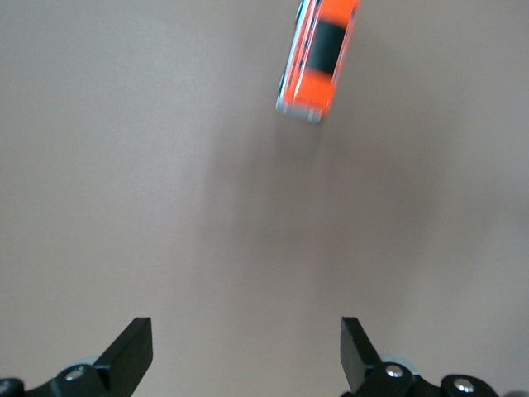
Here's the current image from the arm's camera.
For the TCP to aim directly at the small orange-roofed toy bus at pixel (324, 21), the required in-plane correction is 5 centimeters to the right and 18 centimeters up.
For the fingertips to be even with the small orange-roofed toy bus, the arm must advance 7 centimeters.
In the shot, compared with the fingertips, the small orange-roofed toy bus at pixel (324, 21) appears higher.
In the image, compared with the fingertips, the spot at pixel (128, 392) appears lower.
